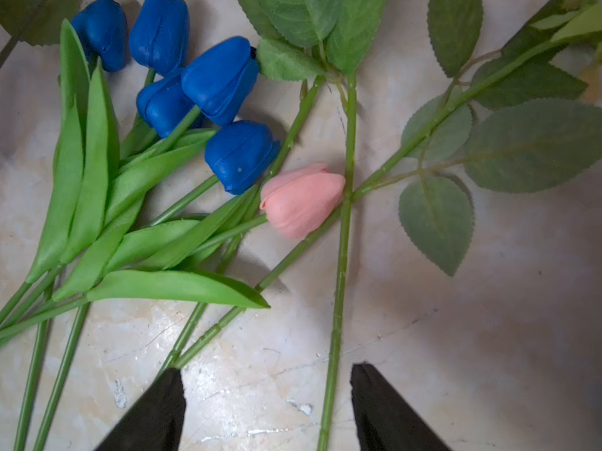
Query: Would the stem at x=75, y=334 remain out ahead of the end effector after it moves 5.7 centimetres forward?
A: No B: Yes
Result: B
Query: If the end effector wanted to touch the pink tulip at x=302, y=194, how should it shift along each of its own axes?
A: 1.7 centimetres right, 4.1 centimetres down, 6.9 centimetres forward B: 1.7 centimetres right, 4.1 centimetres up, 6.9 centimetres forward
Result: B
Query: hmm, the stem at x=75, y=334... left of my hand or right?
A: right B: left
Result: B
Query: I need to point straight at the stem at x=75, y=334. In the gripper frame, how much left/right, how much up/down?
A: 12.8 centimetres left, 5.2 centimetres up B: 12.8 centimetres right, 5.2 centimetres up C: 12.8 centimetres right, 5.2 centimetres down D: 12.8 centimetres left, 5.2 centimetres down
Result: D
